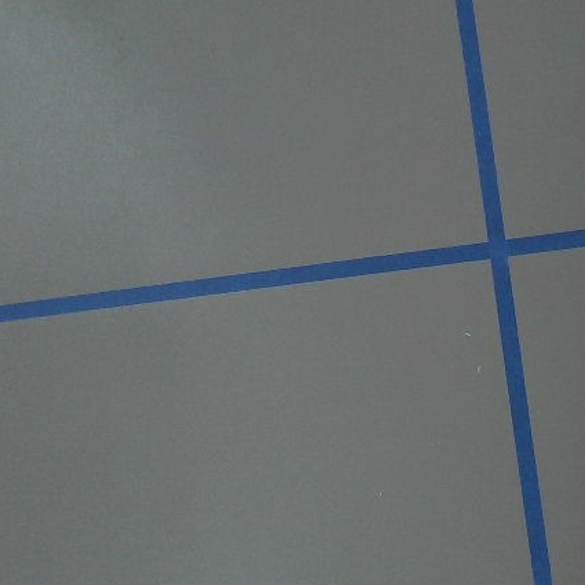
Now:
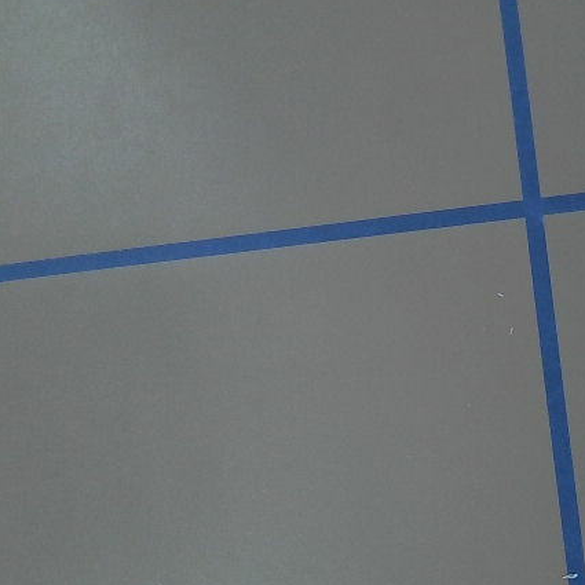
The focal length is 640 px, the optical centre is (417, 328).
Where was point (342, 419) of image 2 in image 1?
[314, 457]
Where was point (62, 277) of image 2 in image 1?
[38, 320]
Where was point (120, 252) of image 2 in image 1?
[95, 295]
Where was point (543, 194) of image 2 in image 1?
[507, 237]
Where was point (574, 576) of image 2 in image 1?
out of view
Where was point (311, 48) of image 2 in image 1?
[282, 96]
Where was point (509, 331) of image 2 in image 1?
[477, 369]
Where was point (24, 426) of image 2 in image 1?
[0, 468]
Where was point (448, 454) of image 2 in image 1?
[418, 491]
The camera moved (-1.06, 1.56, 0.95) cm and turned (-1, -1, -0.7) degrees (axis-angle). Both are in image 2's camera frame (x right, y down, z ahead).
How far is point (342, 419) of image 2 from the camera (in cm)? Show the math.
Same point in image 1: (314, 457)
Lens distortion: small
Corrected for the turn = (314, 457) rotated by (1, 1, 0.7) degrees = (324, 444)
Disparity in y = 444 - 419 = 25 px
Pixels from centre = 444 - 328 = 116 px
Depth = (focal length * move down - pixels from centre * move ahead) / disparity = (640 * 1.56 - 116 * 0.95) / 25 = (998.4 - 110.2) / 25 = 888.2 / 25 = 35.5 cm
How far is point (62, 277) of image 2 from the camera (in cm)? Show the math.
Same point in image 1: (38, 320)
Lens distortion: small
Corrected for the turn = (38, 320) rotated by (1, 1, 0.7) degrees = (53, 304)
Disparity in y = 304 - 277 = 27 px
Pixels from centre = 304 - 328 = -24 px
Depth = (focal length * move down - pixels from centre * move ahead) / disparity = (640 * 1.56 - (-24) * 0.95) / 27 = (998.4 - (-22.8)) / 27 = 1021.2 / 27 = 37.8 cm
